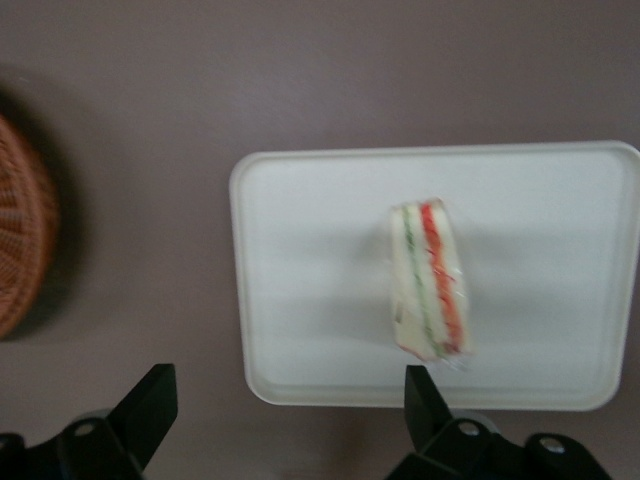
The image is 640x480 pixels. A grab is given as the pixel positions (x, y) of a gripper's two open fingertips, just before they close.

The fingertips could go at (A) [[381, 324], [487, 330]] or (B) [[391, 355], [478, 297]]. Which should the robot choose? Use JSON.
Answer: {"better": "A", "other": "slips"}

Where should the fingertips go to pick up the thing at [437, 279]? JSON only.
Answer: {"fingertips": [[383, 326], [485, 324]]}

